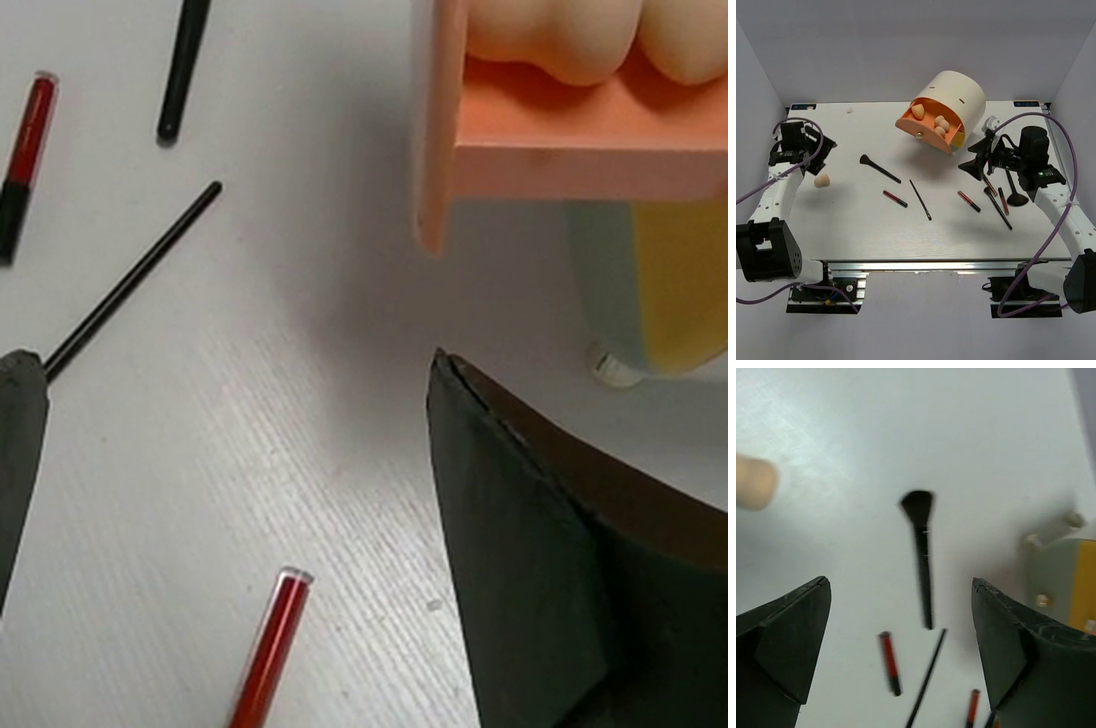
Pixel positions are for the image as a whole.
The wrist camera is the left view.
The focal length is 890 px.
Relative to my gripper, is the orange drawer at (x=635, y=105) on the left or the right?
right
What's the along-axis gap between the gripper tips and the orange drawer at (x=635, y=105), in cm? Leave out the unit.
10.8
